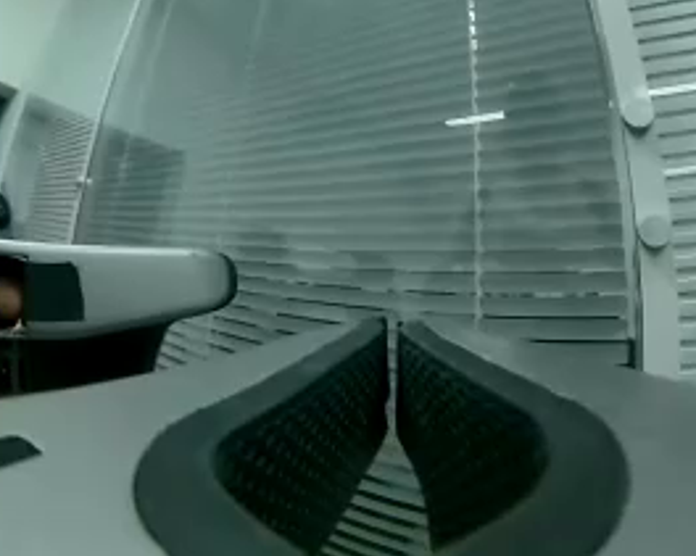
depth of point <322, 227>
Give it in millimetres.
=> 545 mm from the camera.
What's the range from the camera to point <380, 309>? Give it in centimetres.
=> I'd estimate 50 cm.
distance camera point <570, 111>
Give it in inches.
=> Roughly 14 in.
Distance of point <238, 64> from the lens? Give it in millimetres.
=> 657 mm, roughly.
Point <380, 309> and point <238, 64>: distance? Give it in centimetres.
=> They're about 52 cm apart.
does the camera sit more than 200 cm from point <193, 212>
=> no
